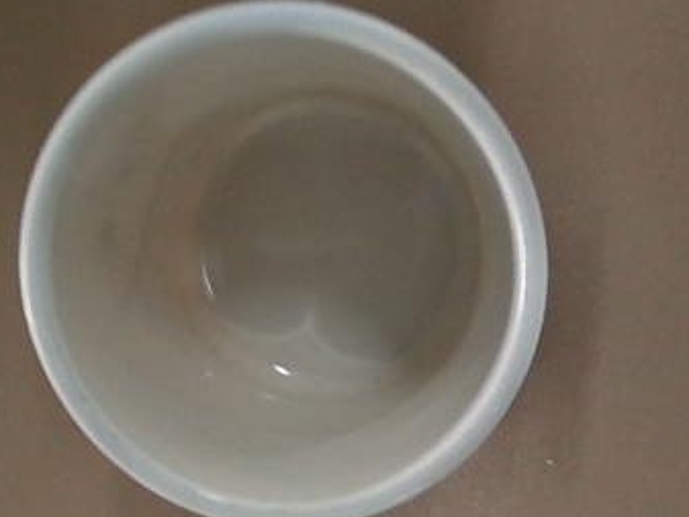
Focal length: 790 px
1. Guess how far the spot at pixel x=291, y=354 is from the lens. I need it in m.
Maybe 0.228 m.
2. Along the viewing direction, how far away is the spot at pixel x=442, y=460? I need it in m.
Its depth is about 0.144 m.
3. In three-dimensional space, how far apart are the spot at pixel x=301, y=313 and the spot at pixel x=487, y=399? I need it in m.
I get 0.093 m.
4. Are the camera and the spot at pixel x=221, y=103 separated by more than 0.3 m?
No.
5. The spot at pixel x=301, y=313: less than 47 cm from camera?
Yes.
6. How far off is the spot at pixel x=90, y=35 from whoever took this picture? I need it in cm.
Roughly 22.8 cm from the viewpoint.
